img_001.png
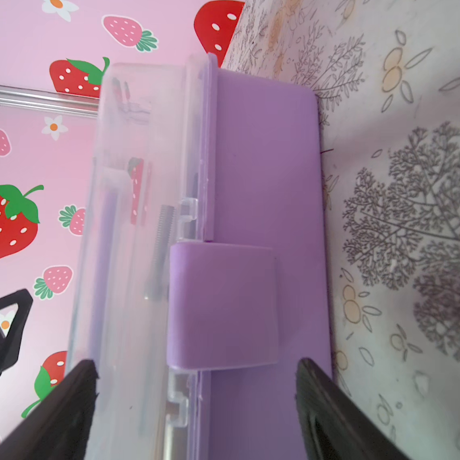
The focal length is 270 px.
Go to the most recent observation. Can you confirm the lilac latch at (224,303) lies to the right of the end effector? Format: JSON {"value": true}
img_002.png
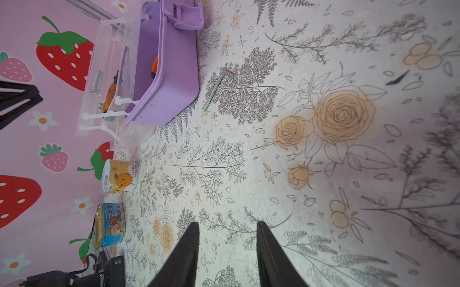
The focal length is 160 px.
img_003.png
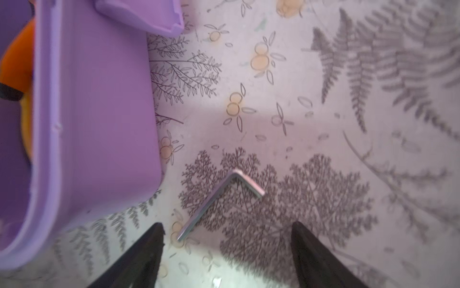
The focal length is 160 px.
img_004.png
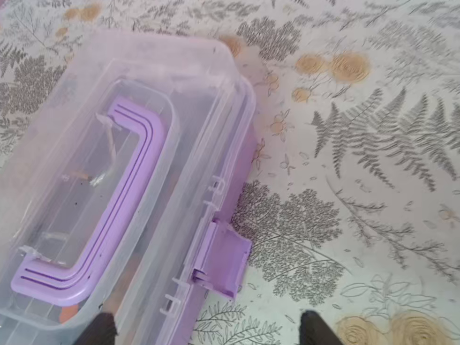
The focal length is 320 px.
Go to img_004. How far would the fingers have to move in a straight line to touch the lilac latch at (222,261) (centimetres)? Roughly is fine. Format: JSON {"value_cm": 16}
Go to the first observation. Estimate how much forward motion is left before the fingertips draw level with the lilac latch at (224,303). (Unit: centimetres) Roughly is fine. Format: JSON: {"value_cm": 3}
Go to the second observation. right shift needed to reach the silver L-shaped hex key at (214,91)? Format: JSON {"value": false}
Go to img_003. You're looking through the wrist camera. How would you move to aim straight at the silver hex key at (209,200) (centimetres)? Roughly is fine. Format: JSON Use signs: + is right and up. {"right_cm": -1, "up_cm": 0}
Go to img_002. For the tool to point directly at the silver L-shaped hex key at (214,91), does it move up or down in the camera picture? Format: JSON {"value": "up"}
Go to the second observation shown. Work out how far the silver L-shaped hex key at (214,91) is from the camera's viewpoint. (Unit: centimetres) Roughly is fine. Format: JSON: {"value_cm": 24}
